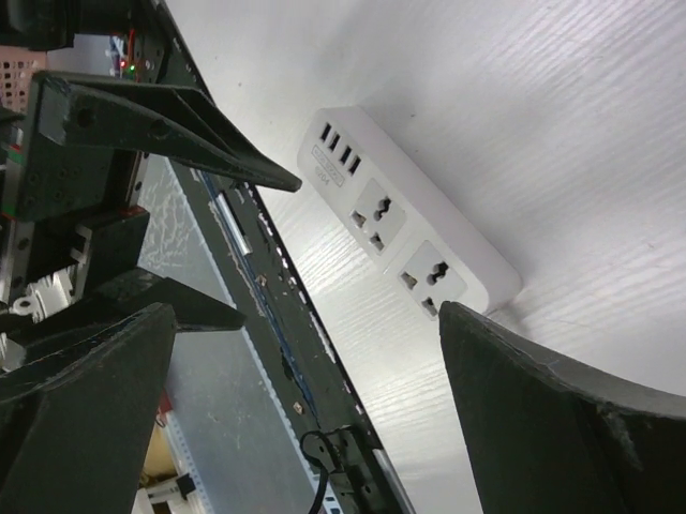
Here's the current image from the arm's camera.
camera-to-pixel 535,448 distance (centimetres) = 8.9
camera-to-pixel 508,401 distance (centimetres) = 10.0
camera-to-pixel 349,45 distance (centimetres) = 29.8
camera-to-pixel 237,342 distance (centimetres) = 50.4
